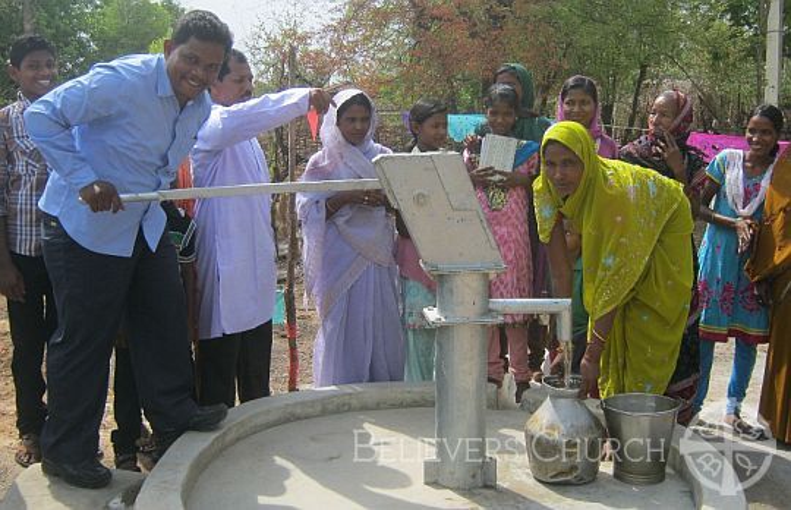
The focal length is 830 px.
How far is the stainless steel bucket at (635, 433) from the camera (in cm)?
231.2
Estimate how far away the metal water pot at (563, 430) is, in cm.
223.0
